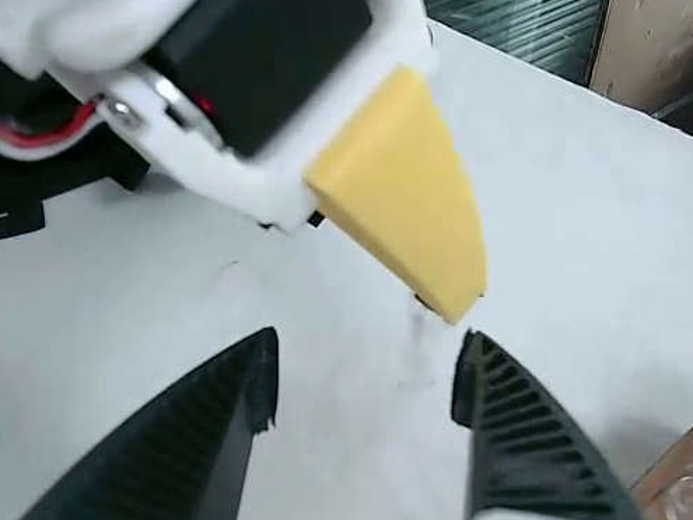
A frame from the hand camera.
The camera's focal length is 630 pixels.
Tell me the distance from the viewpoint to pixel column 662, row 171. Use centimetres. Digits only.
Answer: 46.7
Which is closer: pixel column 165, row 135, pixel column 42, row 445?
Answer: pixel column 165, row 135
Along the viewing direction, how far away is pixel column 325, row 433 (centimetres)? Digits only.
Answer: 31.4
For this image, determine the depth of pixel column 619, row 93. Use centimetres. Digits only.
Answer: 107.8
